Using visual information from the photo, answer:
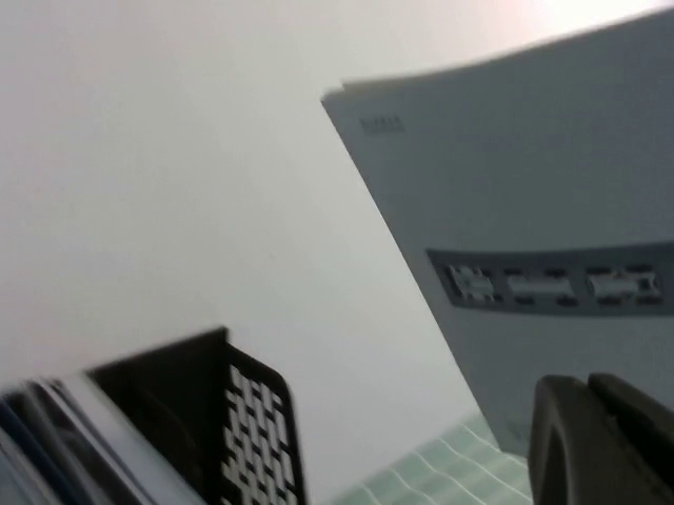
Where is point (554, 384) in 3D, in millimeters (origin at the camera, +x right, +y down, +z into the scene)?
(36, 21, 108)

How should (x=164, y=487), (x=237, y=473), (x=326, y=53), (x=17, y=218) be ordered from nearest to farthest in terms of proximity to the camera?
(x=164, y=487), (x=17, y=218), (x=237, y=473), (x=326, y=53)

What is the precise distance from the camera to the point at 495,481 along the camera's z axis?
812 mm

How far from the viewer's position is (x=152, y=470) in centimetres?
33.9

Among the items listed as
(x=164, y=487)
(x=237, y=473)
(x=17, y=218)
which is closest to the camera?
(x=164, y=487)

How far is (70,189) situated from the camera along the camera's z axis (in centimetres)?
50.7

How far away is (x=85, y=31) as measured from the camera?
48.8 centimetres

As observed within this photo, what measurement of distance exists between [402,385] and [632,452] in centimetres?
74.1

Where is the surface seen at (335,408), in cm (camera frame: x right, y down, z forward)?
(-0.5, 17.4, 74.3)

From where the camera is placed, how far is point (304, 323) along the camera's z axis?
68.7 centimetres

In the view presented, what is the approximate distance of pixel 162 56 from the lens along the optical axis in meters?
0.528

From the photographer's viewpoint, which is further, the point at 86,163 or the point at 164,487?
the point at 86,163

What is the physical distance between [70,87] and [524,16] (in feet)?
1.850

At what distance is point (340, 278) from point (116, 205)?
26.3 cm

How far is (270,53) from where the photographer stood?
591mm

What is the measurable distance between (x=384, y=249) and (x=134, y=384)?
0.332 m

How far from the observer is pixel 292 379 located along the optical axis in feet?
2.267

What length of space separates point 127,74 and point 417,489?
0.574 meters

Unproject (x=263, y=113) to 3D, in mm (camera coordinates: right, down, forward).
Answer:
(-71, -137, 601)

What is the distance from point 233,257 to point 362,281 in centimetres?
17.4

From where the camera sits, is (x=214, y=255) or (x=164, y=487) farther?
(x=214, y=255)

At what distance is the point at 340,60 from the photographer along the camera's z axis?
2.113ft

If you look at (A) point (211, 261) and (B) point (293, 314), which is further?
(B) point (293, 314)
